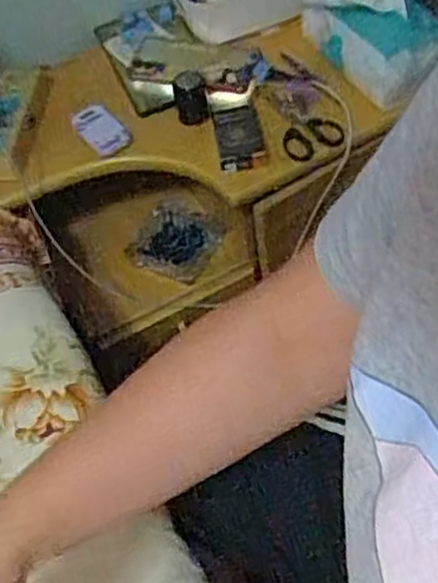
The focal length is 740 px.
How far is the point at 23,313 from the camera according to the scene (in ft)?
2.47

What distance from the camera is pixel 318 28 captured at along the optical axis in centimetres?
99.6

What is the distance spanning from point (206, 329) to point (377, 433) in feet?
0.46

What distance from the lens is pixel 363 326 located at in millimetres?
320

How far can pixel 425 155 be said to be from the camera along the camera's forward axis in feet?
0.97

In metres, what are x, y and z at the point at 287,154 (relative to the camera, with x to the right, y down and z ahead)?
(0.082, -0.162, 0.899)

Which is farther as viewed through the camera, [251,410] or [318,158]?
[318,158]

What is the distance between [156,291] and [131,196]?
6.68 inches

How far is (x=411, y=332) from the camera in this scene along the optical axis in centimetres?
30.2

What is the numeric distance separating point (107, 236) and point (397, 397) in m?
0.75

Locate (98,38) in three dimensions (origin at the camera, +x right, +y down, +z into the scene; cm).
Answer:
(-17.3, -36.2, 108.9)

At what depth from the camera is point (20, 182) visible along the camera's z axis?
0.91 meters

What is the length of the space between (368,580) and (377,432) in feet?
0.20

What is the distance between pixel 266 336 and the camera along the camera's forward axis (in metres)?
0.42

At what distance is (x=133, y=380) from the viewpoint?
42.4 cm

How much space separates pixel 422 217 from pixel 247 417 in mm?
177

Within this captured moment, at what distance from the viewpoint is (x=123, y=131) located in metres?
0.94

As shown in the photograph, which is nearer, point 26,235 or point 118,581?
point 118,581

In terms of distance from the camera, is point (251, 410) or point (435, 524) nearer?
point (435, 524)

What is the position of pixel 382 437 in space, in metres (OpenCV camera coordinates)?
(0.069, 0.062, 0.312)

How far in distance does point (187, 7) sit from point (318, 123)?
0.24 metres

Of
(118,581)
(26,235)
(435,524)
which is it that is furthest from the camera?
(26,235)

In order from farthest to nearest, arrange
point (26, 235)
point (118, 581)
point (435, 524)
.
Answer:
point (26, 235), point (118, 581), point (435, 524)
